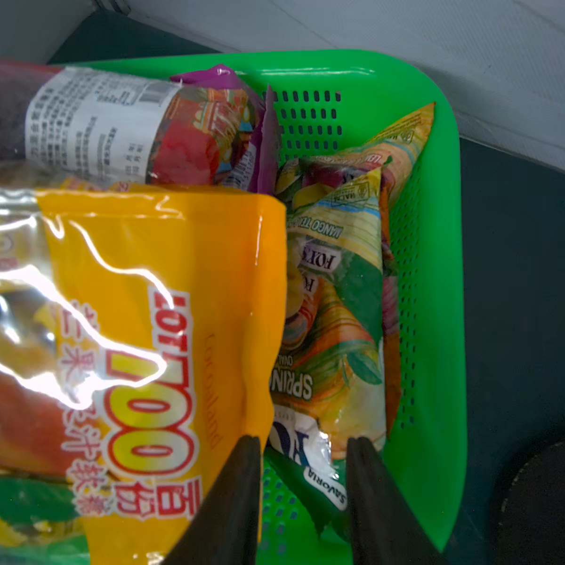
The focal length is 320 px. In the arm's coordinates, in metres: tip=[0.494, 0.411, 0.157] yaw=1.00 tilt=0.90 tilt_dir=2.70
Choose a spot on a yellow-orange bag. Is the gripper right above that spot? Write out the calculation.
Yellow-orange bag: pixel (148, 274)
Spot straight below the gripper: (307, 451)
Gap right in the picture ≈ -0.039 m
Gap up in the picture ≈ 0.046 m
Picture right, in the arm's axes = (cos(yaw), sin(yaw)) = (cos(1.00), sin(1.00)) = (0.540, 0.841)
Picture up, in the arm's axes = (-sin(yaw), cos(yaw)) = (-0.841, 0.540)
Move = gap right * picture right + gap up * picture up = -0.039 * (0.540, 0.841) + 0.046 * (-0.841, 0.540) = (-0.060, -0.008) m
New position = tip + move = (0.494, 0.411) + (-0.060, -0.008) = (0.434, 0.403) m
Distance to move = sqrt((-0.060)^2 + (-0.008)^2) = 0.061 m
Lined up (within 0.02 m)? 0.061 >= 0.02, so no
